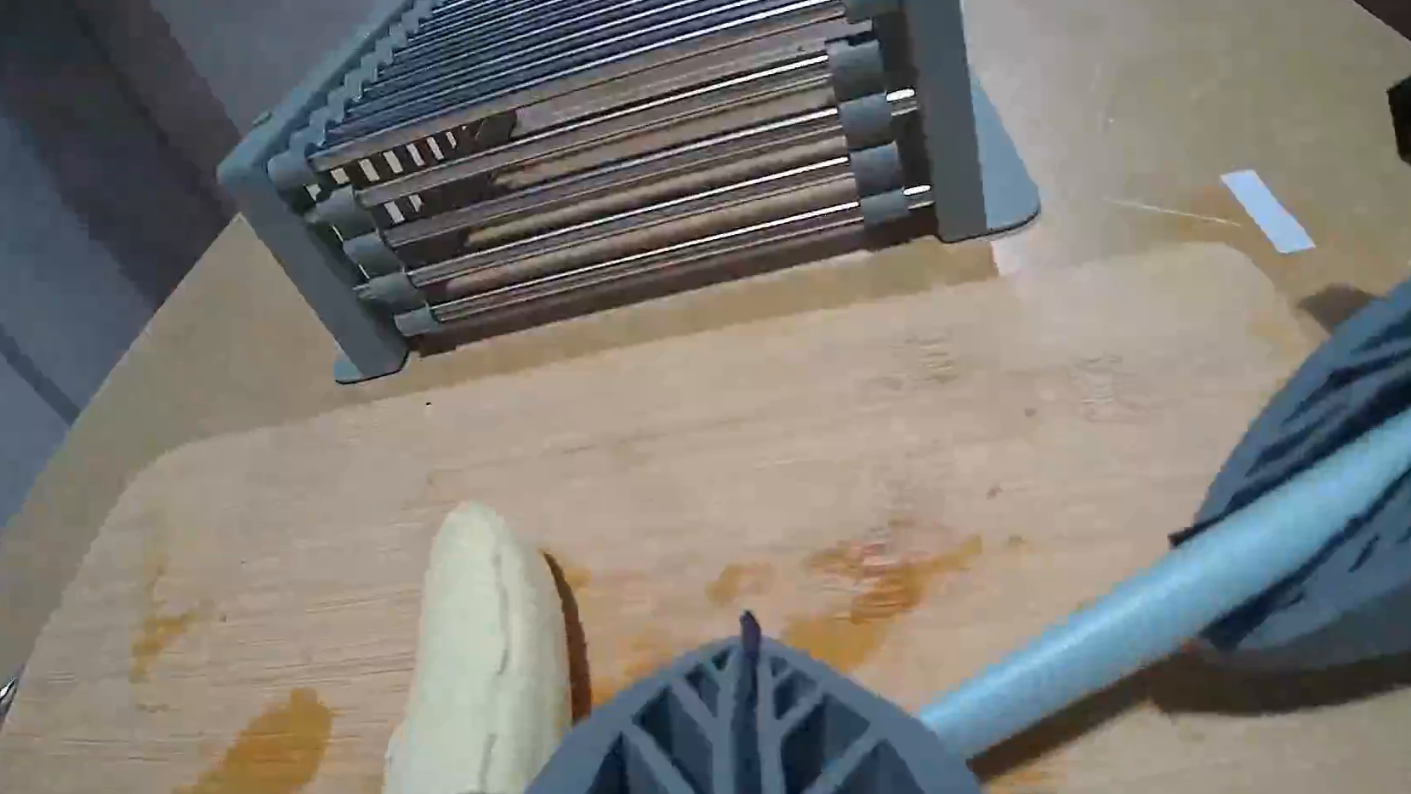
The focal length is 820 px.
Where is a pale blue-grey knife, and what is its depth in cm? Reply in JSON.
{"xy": [1121, 627], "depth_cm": 10.9}
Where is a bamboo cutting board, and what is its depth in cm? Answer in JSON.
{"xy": [886, 439], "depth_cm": 18.8}
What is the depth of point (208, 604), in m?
0.21
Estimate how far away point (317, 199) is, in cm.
26.0
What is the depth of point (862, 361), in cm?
20.9
